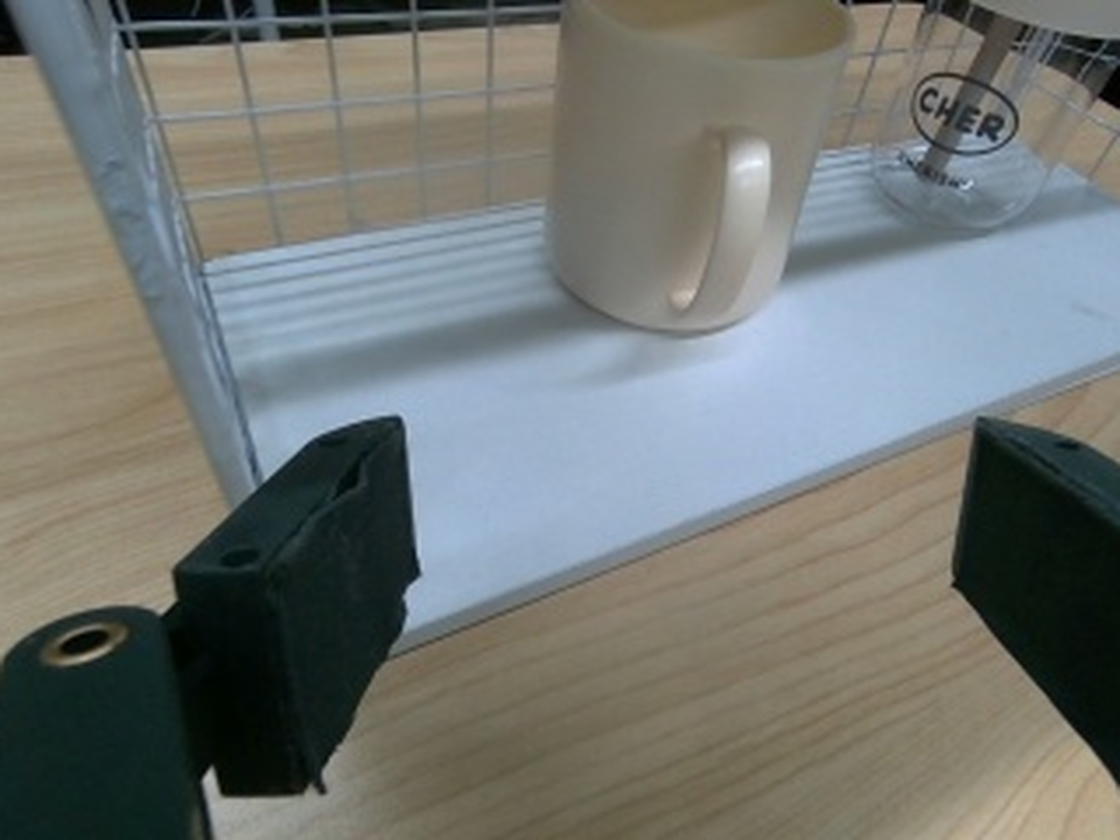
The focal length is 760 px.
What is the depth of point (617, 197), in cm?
21.6
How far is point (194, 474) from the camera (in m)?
0.210
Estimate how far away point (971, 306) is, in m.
0.286
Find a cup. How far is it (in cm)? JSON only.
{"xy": [698, 78], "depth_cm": 18.8}
